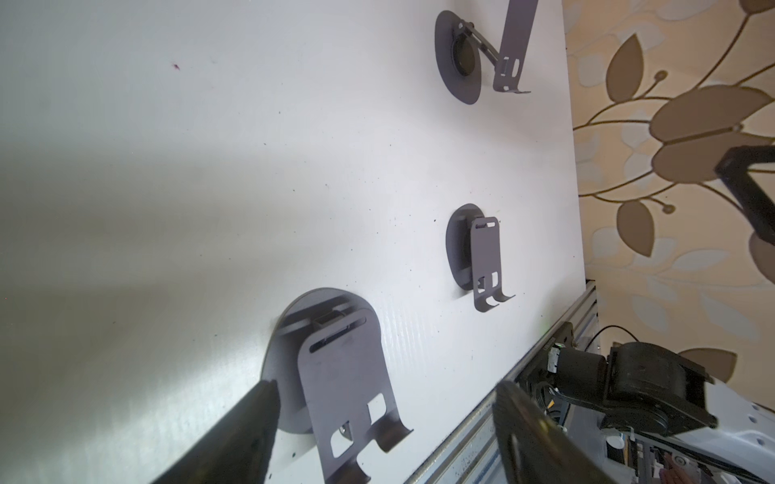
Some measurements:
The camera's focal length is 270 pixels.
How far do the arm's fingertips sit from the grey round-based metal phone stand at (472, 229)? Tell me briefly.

19.3 centimeters.

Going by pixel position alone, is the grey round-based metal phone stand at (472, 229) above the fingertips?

Yes.

